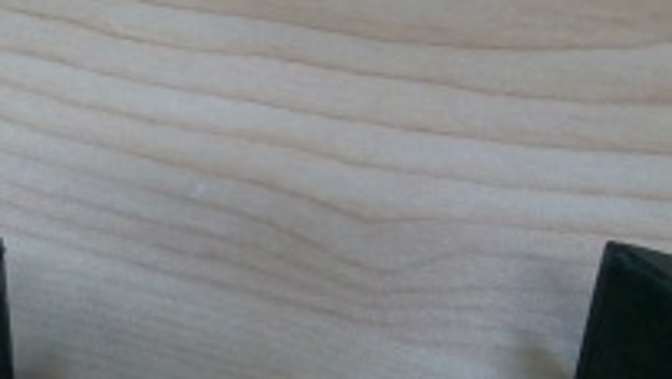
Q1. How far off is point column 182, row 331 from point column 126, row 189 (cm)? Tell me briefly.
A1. The straight-line distance between point column 126, row 189 and point column 182, row 331 is 3 centimeters.

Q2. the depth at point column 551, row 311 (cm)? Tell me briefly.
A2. Point column 551, row 311 lies at roughly 11 centimeters from the camera.

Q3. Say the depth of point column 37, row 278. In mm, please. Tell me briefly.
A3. In camera coordinates, point column 37, row 278 has a depth of 105 millimeters.

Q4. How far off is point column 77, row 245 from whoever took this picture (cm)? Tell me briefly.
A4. Seen from the camera, point column 77, row 245 lies at a depth of 11 centimeters.

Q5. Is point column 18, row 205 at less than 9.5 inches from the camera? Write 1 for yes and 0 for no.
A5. 1

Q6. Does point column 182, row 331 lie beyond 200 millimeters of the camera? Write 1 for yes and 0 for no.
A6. 0

